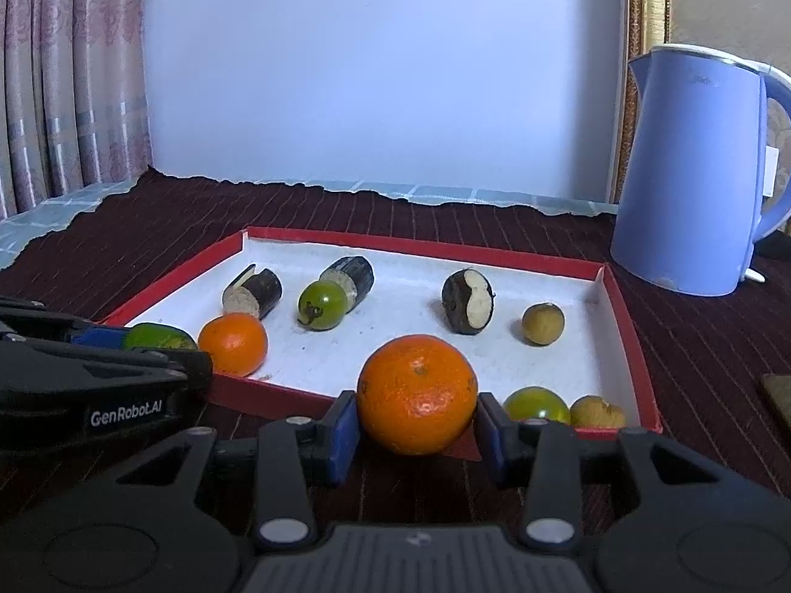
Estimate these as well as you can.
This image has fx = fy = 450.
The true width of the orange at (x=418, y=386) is 1.4 inches.
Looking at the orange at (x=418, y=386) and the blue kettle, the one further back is the blue kettle.
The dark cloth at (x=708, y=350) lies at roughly 11.2 inches from the camera.
